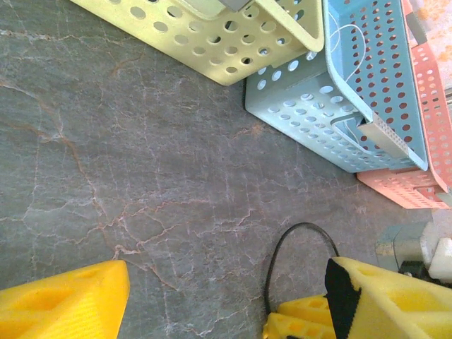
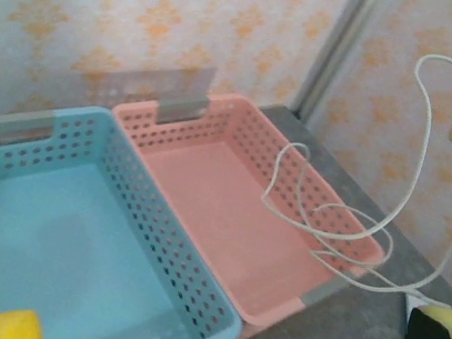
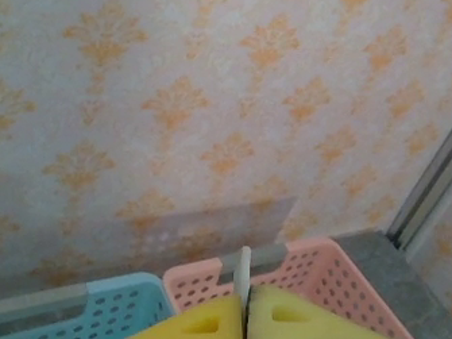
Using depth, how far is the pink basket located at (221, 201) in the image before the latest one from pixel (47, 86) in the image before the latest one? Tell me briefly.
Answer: It's about 10.1 inches.
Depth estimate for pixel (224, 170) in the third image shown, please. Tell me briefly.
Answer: Roughly 21.0 inches.
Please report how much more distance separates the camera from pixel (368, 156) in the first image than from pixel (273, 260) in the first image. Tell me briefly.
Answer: Around 2.6 inches, I think.
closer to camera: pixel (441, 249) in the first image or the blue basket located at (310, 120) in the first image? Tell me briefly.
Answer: Pixel (441, 249) in the first image, I think.
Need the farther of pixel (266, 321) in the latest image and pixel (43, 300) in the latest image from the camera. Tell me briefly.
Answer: The more distant is pixel (43, 300) in the latest image.
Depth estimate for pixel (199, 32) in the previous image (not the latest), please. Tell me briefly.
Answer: Depth: 22.9 inches.
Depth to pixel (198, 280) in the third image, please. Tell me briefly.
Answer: 19.9 inches, roughly.
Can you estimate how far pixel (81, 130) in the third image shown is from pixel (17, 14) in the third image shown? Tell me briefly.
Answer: Around 4.4 inches, point to point.
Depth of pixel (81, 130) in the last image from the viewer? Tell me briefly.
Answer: Looks like 16.5 inches.
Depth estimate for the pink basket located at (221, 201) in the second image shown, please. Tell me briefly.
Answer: About 22.4 inches from the camera.
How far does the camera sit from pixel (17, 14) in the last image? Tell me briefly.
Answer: 13.1 inches.
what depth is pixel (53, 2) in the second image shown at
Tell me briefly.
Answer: 17.4 inches from the camera.
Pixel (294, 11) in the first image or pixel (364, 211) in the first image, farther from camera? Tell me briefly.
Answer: Pixel (364, 211) in the first image.
